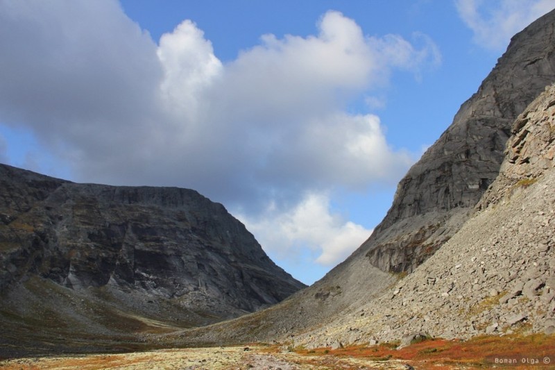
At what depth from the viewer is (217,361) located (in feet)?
186

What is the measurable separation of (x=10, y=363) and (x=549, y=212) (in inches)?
3393

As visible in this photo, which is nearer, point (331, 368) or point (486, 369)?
point (486, 369)

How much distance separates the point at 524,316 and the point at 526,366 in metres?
14.3

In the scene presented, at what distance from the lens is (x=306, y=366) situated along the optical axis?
158ft

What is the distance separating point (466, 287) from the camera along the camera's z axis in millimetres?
62688

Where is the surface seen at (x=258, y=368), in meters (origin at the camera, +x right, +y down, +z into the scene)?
(-1.99, 19.09, 46.78)

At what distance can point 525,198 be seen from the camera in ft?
245

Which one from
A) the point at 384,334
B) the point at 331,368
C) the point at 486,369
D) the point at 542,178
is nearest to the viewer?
the point at 486,369

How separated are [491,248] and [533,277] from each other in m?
14.5

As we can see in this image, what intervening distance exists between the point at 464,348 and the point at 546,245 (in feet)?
64.3

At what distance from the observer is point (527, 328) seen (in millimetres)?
46750

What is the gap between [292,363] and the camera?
51000 millimetres

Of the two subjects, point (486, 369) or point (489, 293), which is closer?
point (486, 369)

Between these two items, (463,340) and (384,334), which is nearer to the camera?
(463,340)

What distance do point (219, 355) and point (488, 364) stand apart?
44273mm

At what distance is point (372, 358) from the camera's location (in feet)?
166

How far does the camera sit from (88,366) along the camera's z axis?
220 feet

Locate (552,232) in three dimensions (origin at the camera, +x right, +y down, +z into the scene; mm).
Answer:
(35249, 6134, 57500)

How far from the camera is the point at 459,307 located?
58938mm

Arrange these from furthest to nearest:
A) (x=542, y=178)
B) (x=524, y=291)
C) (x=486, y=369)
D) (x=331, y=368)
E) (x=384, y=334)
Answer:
(x=542, y=178) → (x=384, y=334) → (x=524, y=291) → (x=331, y=368) → (x=486, y=369)

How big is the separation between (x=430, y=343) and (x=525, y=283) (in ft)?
43.1

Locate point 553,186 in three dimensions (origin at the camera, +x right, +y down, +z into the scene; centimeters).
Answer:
(4129, 21, 6719)
